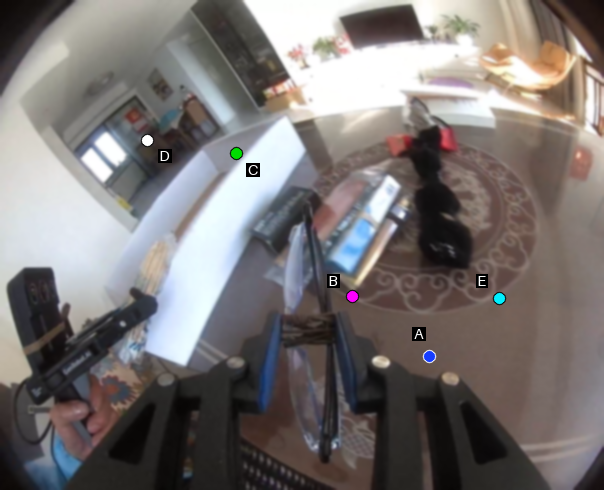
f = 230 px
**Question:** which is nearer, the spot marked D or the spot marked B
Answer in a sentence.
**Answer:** Of the two, the spot marked D and the spot marked B, the one nearest the camera is the spot marked B.

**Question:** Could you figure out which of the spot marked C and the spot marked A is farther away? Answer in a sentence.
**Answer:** Comparing the spot marked C with the spot marked A, the object at greater depth is the spot marked C.

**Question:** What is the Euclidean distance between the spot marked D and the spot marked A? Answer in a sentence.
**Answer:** The real-world distance between the spot marked D and the spot marked A is approximately 5538 mm.

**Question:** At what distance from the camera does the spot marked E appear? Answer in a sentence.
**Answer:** The photo places the spot marked E at a depth of 170 mm.

